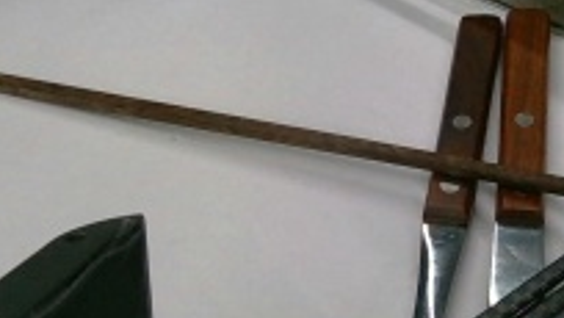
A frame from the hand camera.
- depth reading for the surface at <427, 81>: 0.215m.
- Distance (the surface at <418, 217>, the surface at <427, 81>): 0.063m.
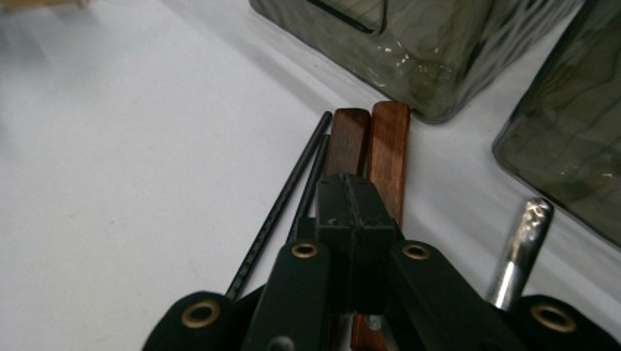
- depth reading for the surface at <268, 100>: 0.163m.
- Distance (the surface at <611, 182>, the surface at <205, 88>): 0.174m.
